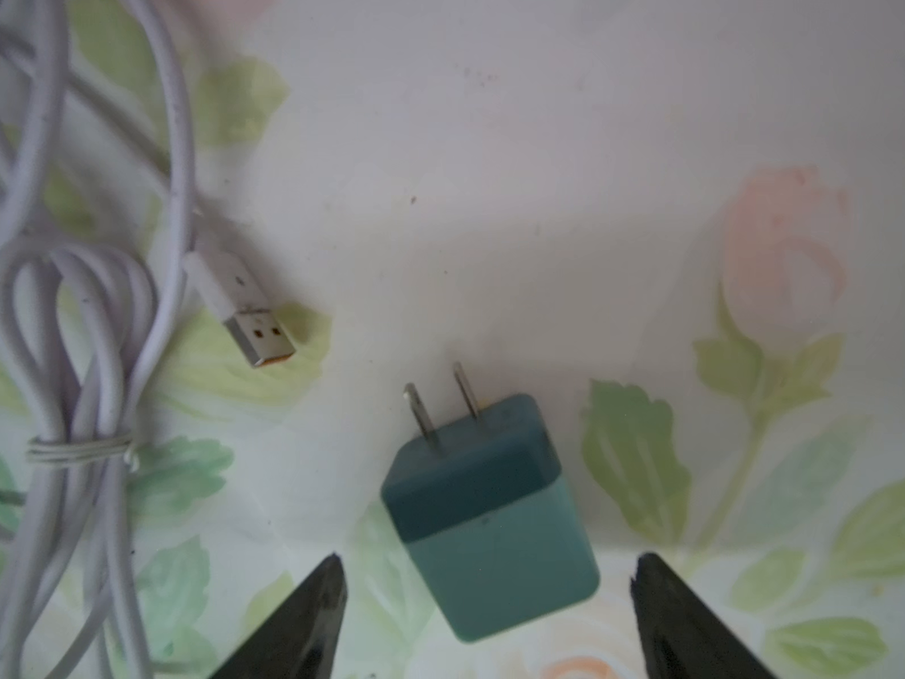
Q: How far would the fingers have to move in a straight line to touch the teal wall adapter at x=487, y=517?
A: Around 14 millimetres
